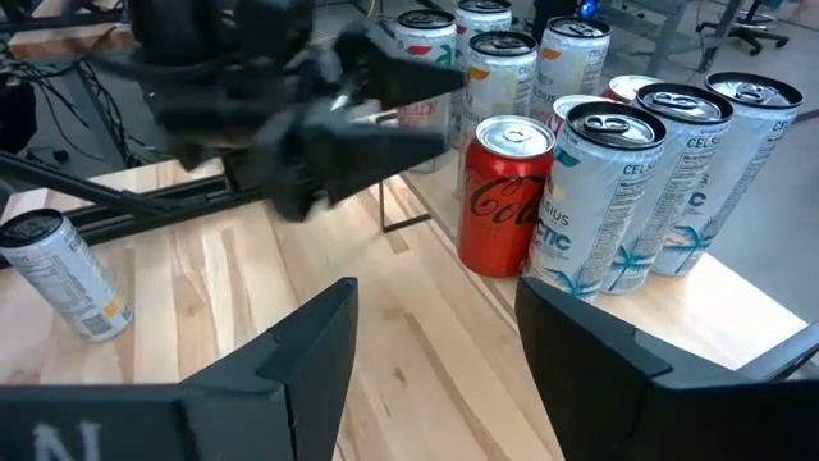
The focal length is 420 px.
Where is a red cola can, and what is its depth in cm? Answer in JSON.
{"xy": [504, 194], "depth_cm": 29.8}
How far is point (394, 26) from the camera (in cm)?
36.9
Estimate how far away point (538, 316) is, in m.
0.09
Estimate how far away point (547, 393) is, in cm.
9.1
